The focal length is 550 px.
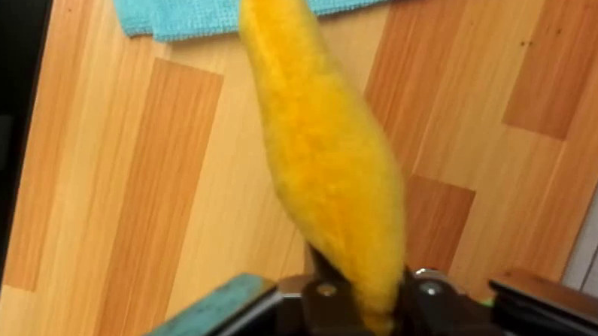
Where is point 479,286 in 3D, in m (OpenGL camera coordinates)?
(0.083, -0.055, -0.257)

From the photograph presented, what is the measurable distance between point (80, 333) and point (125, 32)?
0.140 metres

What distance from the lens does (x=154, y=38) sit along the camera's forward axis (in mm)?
234

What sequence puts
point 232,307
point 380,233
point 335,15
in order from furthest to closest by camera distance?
point 335,15
point 380,233
point 232,307

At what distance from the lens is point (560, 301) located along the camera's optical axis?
0.396ft

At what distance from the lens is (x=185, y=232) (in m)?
0.247

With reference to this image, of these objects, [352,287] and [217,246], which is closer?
[352,287]

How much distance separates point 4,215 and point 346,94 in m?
0.782

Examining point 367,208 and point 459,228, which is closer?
point 367,208

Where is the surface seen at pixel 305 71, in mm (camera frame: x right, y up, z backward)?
(2, 25, -149)

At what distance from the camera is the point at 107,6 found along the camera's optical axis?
0.232 meters

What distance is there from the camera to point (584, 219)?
255 mm

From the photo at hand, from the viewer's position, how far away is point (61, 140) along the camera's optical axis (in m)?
0.239

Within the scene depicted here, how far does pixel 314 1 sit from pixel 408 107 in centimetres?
6.0

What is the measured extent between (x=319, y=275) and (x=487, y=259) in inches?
5.54

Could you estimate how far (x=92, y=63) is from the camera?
0.771 ft

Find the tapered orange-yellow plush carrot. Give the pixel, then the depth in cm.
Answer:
[332,160], 14.3 cm

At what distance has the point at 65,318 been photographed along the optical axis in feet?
0.818
